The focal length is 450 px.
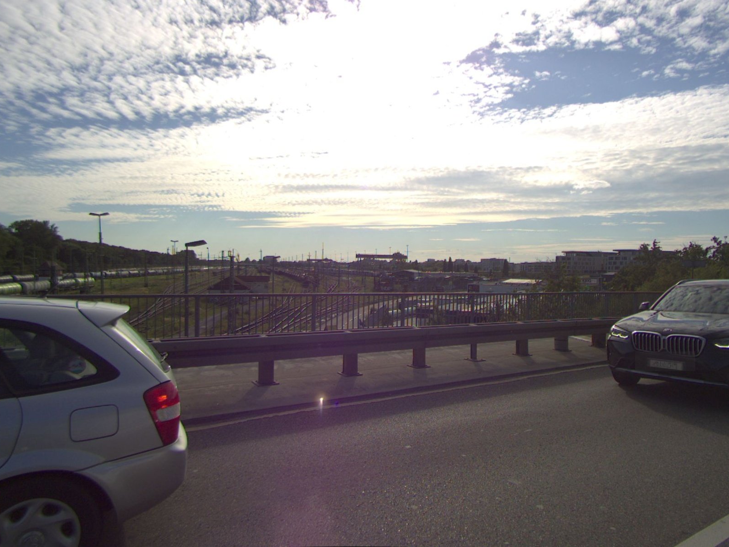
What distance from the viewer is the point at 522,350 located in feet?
29.0

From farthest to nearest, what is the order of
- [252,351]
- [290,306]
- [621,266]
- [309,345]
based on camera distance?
1. [621,266]
2. [290,306]
3. [309,345]
4. [252,351]

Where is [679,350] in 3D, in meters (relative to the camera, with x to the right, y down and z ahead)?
(4.08, 0.96, 5.91)

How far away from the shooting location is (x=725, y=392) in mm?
5680

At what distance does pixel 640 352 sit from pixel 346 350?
4.14m

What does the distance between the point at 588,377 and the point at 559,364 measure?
0.82 metres

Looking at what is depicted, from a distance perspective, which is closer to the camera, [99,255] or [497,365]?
[497,365]

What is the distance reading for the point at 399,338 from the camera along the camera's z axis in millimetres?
6858

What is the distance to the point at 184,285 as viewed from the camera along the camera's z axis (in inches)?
696

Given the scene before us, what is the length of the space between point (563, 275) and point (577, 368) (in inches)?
744

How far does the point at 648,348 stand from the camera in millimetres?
6215

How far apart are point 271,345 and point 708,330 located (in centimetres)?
560

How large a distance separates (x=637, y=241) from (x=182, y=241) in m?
54.1

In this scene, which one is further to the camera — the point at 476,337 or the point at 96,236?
the point at 96,236

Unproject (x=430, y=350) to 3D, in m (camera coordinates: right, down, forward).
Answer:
(1.27, 1.43, 8.66)

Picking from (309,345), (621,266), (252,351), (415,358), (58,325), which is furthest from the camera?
(621,266)

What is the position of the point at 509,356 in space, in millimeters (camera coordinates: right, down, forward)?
(2655, 1470, 8307)

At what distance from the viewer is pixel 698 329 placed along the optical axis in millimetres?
5786

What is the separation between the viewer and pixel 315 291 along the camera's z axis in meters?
9.35

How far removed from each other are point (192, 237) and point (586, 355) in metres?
14.4

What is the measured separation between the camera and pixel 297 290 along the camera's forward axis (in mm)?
9231

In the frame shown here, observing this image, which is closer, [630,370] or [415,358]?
[630,370]

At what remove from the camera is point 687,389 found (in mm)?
6496
